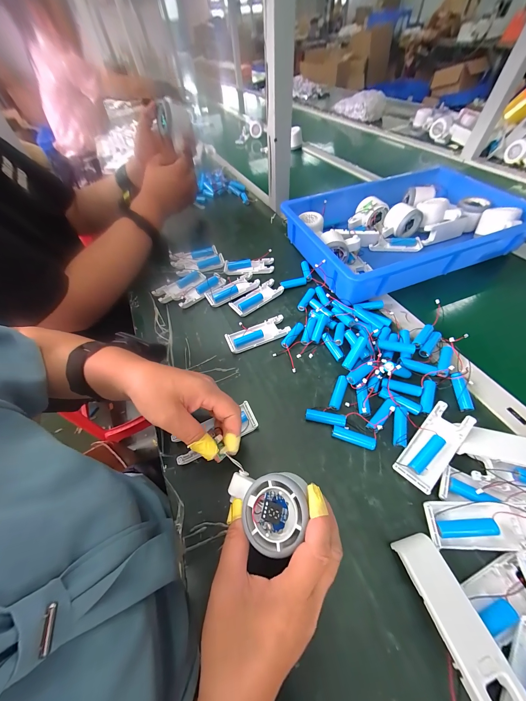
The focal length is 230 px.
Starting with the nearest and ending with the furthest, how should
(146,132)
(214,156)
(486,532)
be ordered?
1. (486,532)
2. (146,132)
3. (214,156)

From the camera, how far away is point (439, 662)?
190 millimetres

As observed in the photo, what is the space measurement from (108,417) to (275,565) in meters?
1.207

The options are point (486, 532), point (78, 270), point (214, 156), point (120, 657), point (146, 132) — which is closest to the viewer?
point (120, 657)

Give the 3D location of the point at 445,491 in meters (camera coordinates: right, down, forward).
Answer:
(0.196, 0.152, 0.253)

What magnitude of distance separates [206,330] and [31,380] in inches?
9.13

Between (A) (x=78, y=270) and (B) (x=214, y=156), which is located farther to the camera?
(B) (x=214, y=156)

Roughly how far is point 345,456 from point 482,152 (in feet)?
3.399

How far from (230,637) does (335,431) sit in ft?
0.662

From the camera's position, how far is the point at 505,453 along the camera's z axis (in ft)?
0.851

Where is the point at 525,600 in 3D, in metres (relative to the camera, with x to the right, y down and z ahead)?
(0.232, 0.221, 0.207)

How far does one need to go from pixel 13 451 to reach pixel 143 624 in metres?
0.184

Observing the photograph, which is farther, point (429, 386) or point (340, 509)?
point (429, 386)

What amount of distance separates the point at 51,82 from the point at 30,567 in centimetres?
175.0

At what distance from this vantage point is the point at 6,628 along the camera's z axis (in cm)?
13.8

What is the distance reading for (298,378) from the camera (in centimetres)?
35.4

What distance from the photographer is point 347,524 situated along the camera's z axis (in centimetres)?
25.0

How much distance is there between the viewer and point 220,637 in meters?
0.158

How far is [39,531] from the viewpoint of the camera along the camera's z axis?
17.3 cm

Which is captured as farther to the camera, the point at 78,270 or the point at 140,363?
the point at 78,270

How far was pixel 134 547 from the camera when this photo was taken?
223mm

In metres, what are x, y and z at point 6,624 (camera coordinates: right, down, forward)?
(-0.151, 0.162, 0.139)

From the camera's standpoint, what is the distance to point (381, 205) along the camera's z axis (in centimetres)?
49.3
